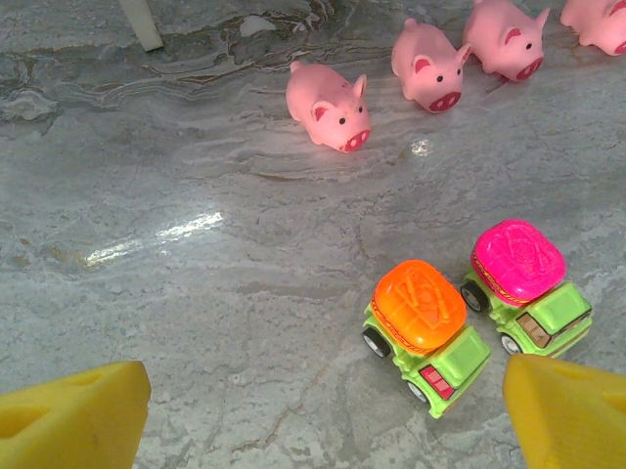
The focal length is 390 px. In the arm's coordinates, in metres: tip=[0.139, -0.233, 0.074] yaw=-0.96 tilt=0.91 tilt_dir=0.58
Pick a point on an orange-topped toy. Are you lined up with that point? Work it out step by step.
Orange-topped toy: pixel (416, 313)
Going straight down, the gripper lands at: (317, 396)
Gap right in the picture ≈ 0.030 m
Gap up in the picture ≈ 0.023 m
Picture right, in the arm's axes = (cos(yaw), sin(yaw)) = (cos(-0.96), sin(-0.96)) = (0.574, -0.819)
Picture up, in the arm's axes = (-sin(yaw), cos(yaw)) = (0.819, 0.574)
Move = gap right × picture right + gap up × picture up = 0.030 × (0.574, -0.819) + 0.023 × (0.819, 0.574) = (0.036, -0.011) m
Goal = tip + move = (0.139, -0.233) + (0.036, -0.011) = (0.175, -0.244) m
Length of the move = √(0.036² + (-0.011)²) = 0.038 m
Lined up (within 0.02 m)? 0.038 ≥ 0.02, so no
